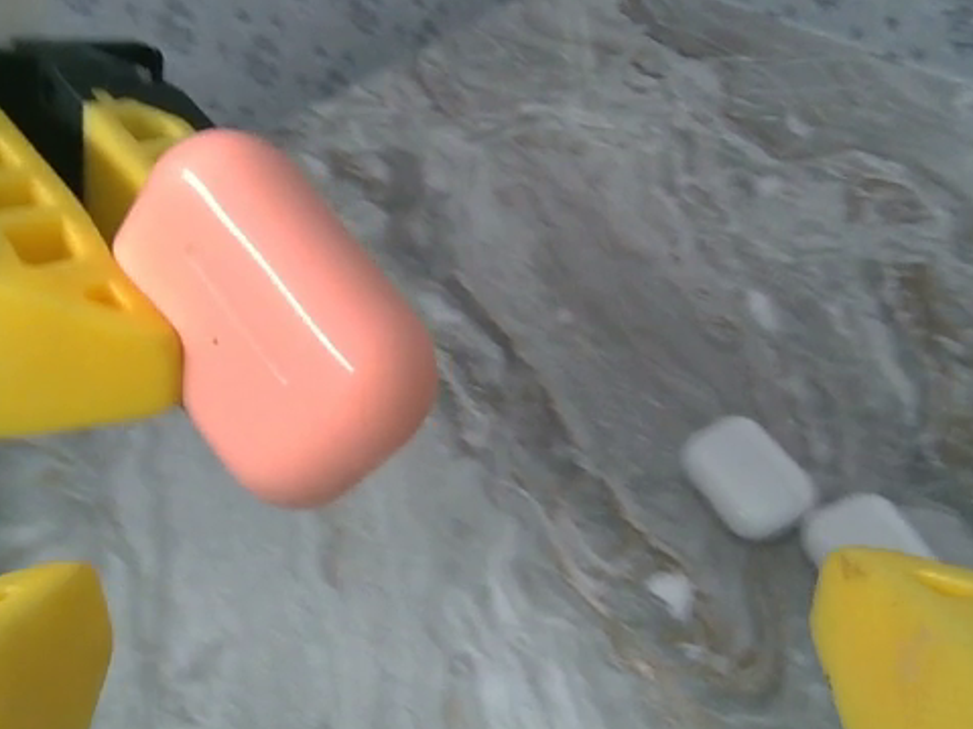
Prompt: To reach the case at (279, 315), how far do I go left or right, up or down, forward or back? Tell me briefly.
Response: Roughly 2.6 cm left, 2.0 cm up and 3.4 cm forward.

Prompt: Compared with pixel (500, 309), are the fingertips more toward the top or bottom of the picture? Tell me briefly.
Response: The fingertips are nearer the bottom of the picture than pixel (500, 309).

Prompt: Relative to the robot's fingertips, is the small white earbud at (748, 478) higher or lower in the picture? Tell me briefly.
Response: The small white earbud at (748, 478) is higher in the picture.

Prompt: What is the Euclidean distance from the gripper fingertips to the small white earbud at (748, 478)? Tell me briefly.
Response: I'd put it at 31.2 cm.

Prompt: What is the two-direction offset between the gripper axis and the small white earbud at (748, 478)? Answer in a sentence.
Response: It's 13.8 cm right and 16.3 cm down in the gripper's frame.

